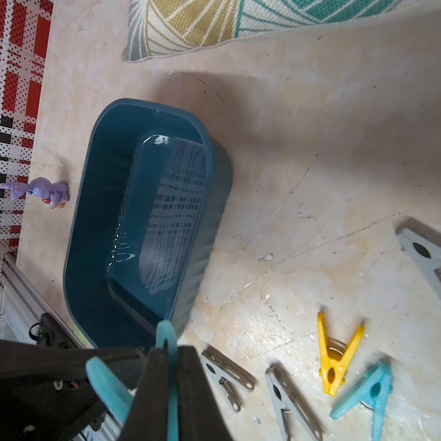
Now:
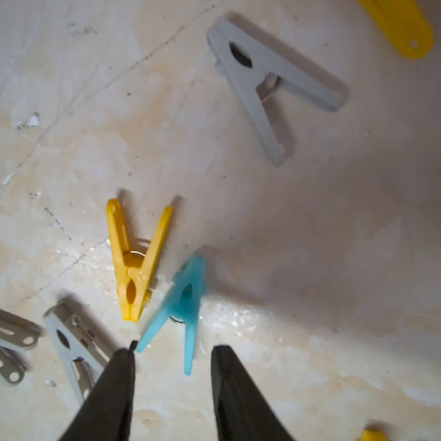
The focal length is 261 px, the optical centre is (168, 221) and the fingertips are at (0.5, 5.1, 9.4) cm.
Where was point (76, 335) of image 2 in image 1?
[286, 393]
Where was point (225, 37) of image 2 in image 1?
[409, 239]
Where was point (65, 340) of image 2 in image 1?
[278, 393]
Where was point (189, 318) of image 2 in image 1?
[377, 408]
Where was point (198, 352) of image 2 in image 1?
[383, 437]
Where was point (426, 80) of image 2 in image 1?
out of view
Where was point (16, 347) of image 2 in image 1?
[242, 387]
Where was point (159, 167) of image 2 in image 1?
[354, 298]
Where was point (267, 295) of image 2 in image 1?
out of view
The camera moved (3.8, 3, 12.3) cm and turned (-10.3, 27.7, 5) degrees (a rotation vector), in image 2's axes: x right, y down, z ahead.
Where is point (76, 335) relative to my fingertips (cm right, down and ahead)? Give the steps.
Match in image 1: (286, 393)
Lens distortion: small
Without the rotation = (286, 393) rotated by (10.3, -27.7, -5) degrees = (159, 316)
Parallax in x = 159 - 76 = 83 px
Pixels from centre = 159 - 168 = -9 px
Depth = (focal length × move right - pixels from centre × move ahead) / parallax = (261 × 3.8 - (-9) × 12.3) / 83 = (991.8 - (-110.7)) / 83 = 1102.5 / 83 = 13.3 cm
Right of the camera ≈ -4.7 cm
Down from the camera ≈ 5.5 cm
From the fingertips = (right, down, depth) - fingertips = (-4.7, 5.5, 13.3) - (0.5, 5.1, 9.4) = (-5.2, 0.4, 3.9) cm
Is that point where the fingertips would close? no
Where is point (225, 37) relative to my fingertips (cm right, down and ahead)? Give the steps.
Match in image 1: (409, 239)
Lens distortion: small, but non-square pixels can throw off triangulation
Estimated depth ≈ 10.2 cm
Right of the camera ≈ 2.2 cm
Down from the camera ≈ -6.7 cm
From the fingertips = (right, down, depth) - fingertips = (2.2, -6.7, 10.2) - (0.5, 5.1, 9.4) = (1.7, -11.8, 0.8) cm
Is that point where the fingertips would close? no
